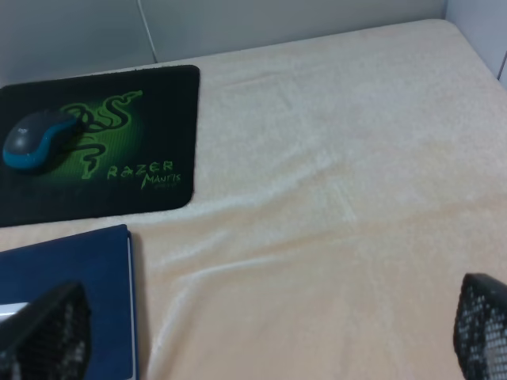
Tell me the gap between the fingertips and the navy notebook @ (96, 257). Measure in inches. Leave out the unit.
13.7
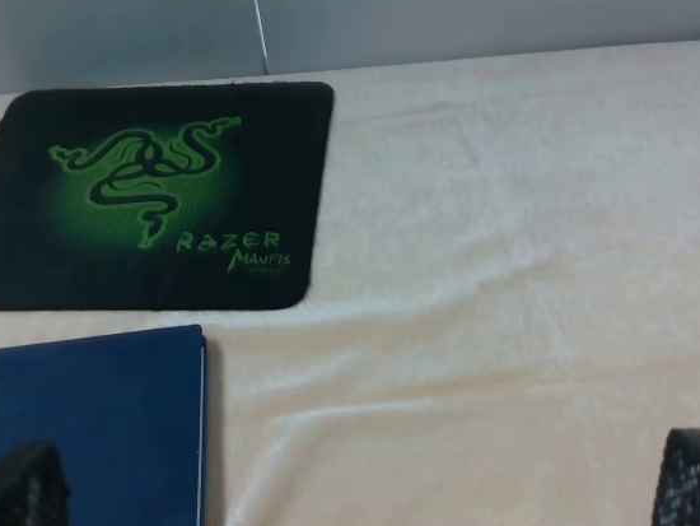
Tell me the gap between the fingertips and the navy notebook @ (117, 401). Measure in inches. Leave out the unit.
13.3
